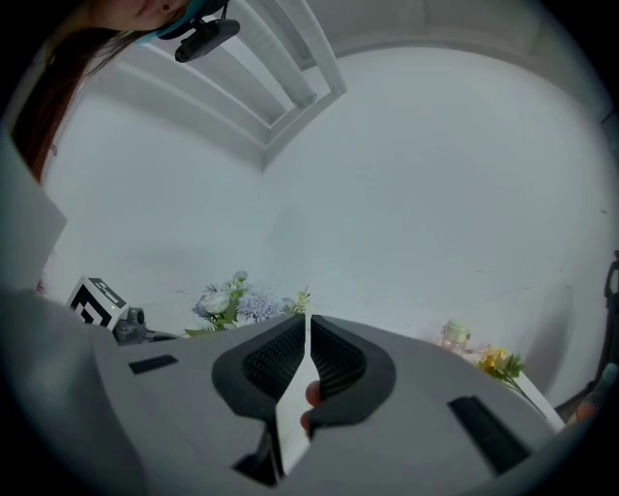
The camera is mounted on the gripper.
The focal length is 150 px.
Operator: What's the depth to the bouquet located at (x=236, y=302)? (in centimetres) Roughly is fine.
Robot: 18 cm.
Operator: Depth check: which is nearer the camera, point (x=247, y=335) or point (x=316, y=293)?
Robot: Point (x=247, y=335).
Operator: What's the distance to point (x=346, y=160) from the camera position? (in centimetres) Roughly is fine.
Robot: 57 cm.
